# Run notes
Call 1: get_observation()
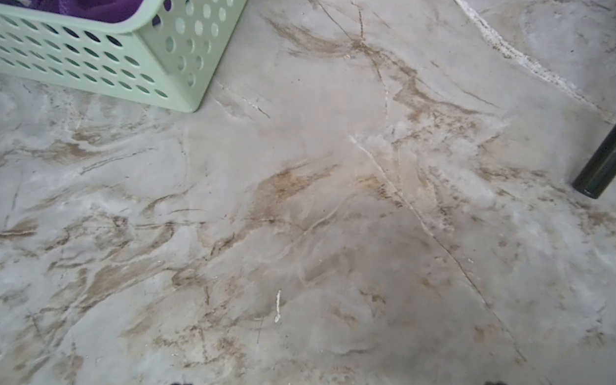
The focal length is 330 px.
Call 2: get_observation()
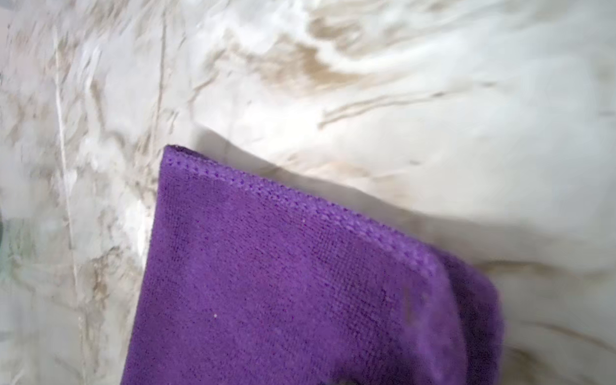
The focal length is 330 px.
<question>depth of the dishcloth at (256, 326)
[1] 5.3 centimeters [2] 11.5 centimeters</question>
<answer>2</answer>
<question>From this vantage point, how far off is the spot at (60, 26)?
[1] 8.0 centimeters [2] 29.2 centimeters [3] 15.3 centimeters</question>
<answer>2</answer>
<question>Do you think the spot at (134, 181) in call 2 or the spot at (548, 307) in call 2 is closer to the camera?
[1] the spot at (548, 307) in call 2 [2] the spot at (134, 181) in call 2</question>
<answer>1</answer>
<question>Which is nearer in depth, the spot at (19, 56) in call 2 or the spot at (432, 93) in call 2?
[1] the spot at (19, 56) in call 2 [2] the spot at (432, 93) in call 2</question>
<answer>2</answer>
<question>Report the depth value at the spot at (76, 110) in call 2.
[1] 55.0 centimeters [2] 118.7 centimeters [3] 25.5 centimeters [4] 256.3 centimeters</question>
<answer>3</answer>
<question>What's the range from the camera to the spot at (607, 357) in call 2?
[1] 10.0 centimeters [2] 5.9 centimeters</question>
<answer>2</answer>
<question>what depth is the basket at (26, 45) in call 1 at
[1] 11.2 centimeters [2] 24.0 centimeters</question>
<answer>2</answer>
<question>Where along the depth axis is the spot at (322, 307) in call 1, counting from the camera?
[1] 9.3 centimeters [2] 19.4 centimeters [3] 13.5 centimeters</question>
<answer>2</answer>
